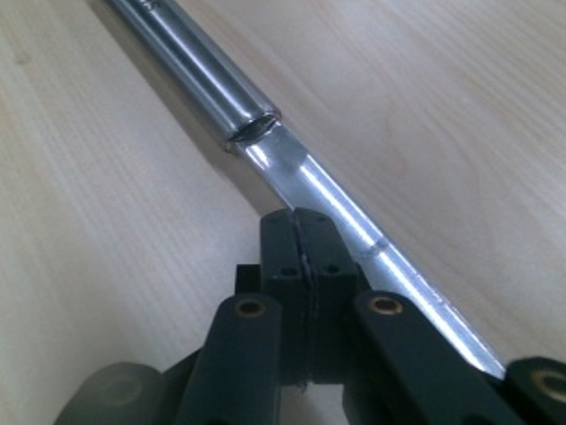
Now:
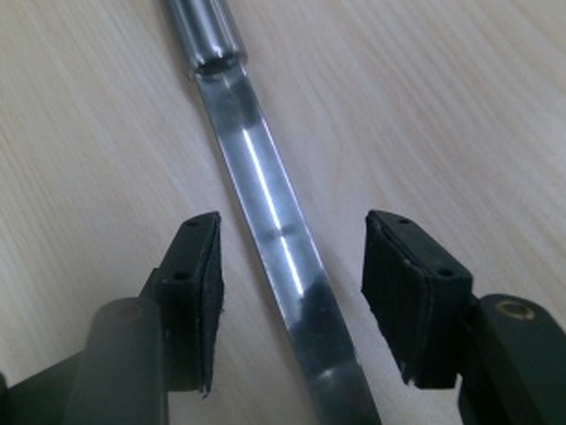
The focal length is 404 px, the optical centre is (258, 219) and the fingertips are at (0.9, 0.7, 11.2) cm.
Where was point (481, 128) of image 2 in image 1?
out of view
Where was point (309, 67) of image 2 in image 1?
[422, 98]
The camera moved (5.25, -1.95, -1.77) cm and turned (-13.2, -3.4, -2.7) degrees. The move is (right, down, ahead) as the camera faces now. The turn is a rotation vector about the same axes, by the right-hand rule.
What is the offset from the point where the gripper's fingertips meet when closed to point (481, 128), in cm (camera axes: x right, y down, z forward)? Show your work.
Same point in image 1: out of view, so can't triangulate
Depth by eye ≈ 14.2 cm
Right of the camera = (x − centre x) × depth / focal length = (481 − 258) × 14.2 / 404 = 7.8 cm
Down from the camera = (y − centre y) × depth / focal length = (128 − 219) × 14.2 / 404 = -3.2 cm
From the fingertips = (right, down, depth) − fingertips = (7.8, -3.2, 14.2) − (0.9, 0.7, 11.2) = (6.9, -3.9, 3.0) cm
If I closed now, would that point be between the fingertips? no
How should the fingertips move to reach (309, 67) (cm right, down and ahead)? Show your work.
Same point in image 1: (422, 98)
Lens distortion: small
Corrected for the turn = (422, 98) rotated by (13.2, 3.4, 2.7) degrees = (478, -8)
Disparity in x = 478 − 309 = 169 px
Pixels from centre = 478 − 258 = 220 px
Depth = (focal length × move right − pixels from centre × move ahead) / disparity = (404 × 5.25 − 220 × (-1.77)) / 169 = (2121 − (-389.4)) / 169 = 2510.4 / 169 = 14.9 cm
Right of the camera = (x − centre x) × depth / focal length = (309 − 258) × 14.9 / 404 = 1.9 cm
Down from the camera = (y − centre y) × depth / focal length = (67 − 219) × 14.9 / 404 = -5.6 cm
From the fingertips = (right, down, depth) − fingertips = (1.9, -5.6, 14.9) − (0.9, 0.7, 11.2) = (1.0, -6.3, 3.7) cm
If I closed now, would that point be between the fingertips? no
